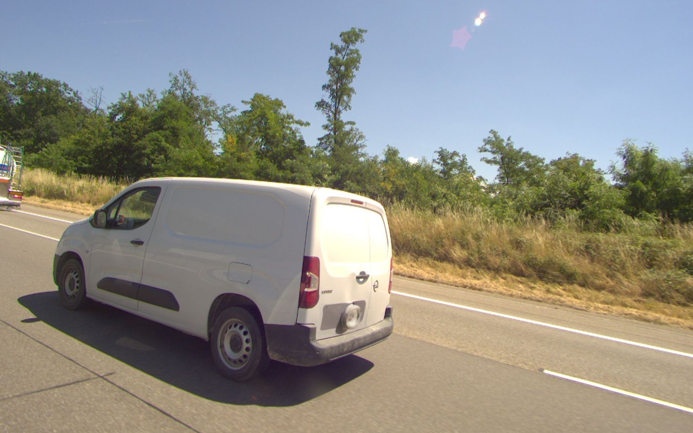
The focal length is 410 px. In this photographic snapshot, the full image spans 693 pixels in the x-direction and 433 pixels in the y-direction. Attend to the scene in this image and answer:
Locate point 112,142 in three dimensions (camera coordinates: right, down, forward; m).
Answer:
(-24.27, -7.37, 42.73)

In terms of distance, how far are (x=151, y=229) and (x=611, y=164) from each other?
26.9 metres

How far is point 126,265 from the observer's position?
4.56 meters

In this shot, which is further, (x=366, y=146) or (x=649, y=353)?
(x=366, y=146)

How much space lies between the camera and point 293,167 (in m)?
28.1

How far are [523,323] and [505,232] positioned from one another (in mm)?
7677

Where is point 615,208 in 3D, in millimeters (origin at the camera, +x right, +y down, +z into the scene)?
(13228, -399, 19806)

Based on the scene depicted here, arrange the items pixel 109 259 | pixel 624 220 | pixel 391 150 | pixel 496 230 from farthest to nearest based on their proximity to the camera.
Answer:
pixel 391 150, pixel 624 220, pixel 496 230, pixel 109 259

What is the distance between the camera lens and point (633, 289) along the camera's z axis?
12.5m

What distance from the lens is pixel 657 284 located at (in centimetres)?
1219

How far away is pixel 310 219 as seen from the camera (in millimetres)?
3448

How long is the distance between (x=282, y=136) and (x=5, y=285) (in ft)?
103

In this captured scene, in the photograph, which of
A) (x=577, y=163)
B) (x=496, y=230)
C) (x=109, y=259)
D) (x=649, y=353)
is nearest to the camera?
(x=109, y=259)

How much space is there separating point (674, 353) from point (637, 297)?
567 cm

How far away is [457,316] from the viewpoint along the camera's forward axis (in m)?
8.17

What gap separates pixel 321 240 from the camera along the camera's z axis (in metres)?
3.34

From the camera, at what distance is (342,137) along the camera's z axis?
35.0 meters

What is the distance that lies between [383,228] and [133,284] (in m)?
3.03

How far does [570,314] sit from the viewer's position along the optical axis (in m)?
10.8

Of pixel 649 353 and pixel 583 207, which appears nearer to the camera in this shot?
pixel 649 353

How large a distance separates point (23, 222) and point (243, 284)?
712 inches

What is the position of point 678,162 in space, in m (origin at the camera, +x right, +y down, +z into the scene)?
(17.81, -2.77, 21.59)
